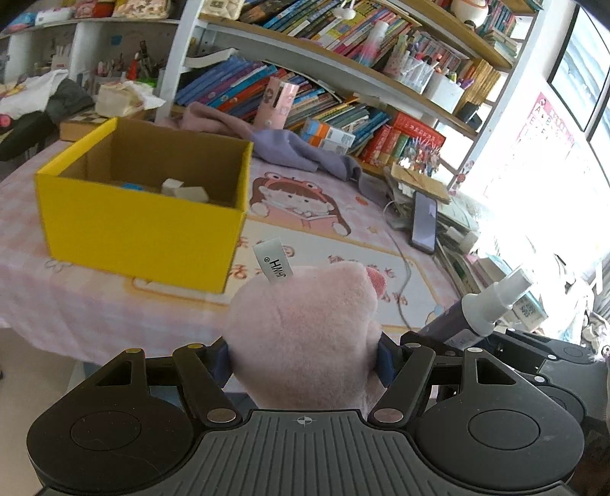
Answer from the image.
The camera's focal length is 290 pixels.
If I drew a straight line from the purple cloth at (297, 148) to the yellow cardboard box at (140, 229), how long would it be? Use a full sentence.
Answer:
Between the purple cloth at (297, 148) and the yellow cardboard box at (140, 229), the distance is 53.2 centimeters.
If I drew a straight line from the surface at (116, 199) to the pink plush pig at (300, 336), how long would it be? Use a full sentence.
Answer:
Between the surface at (116, 199) and the pink plush pig at (300, 336), the distance is 22.3 centimeters.
If I drew a straight line from the surface at (153, 97) to the surface at (455, 341), how long would it be? Use a full sentence.
Answer:
Between the surface at (153, 97) and the surface at (455, 341), the distance is 70.0 centimeters.
If I drew a straight line from the surface at (505, 199) to the surface at (340, 220), how long would it be? Use a full sentence.
Answer:
Between the surface at (505, 199) and the surface at (340, 220), the distance is 122.2 centimeters.
If I drew a straight line from the surface at (489, 245) to the surface at (320, 264), how long would it be? Use a full sentence.
Answer:
Between the surface at (489, 245) and the surface at (320, 264), the distance is 102.2 centimeters.
From where this photo was taken, how far away is the pink plush pig at (300, 336)? Use a full sentence.
Answer:
From the lens, the pink plush pig at (300, 336) is about 10.6 centimeters away.
